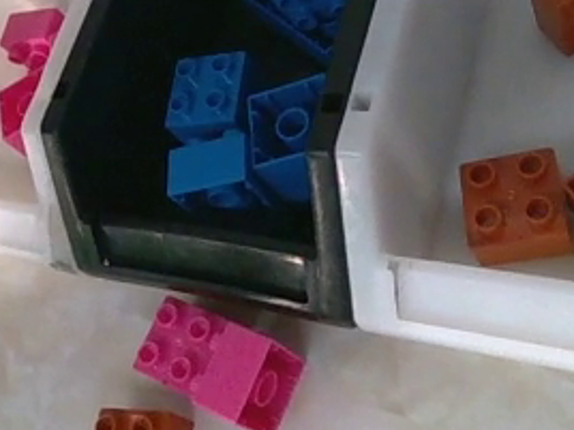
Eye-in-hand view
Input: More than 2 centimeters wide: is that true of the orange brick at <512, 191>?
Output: Yes
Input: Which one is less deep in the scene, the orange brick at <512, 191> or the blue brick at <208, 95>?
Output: The orange brick
